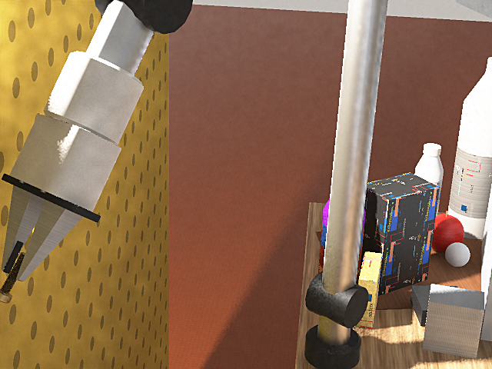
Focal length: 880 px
the box at (x=371, y=284) distance from lens (m): 1.23
the spot at (x=444, y=151) vs the bolt at (x=11, y=281) nearer: bolt at (x=11, y=281)
the ball at (x=457, y=254) depth (from camera) (m): 1.42
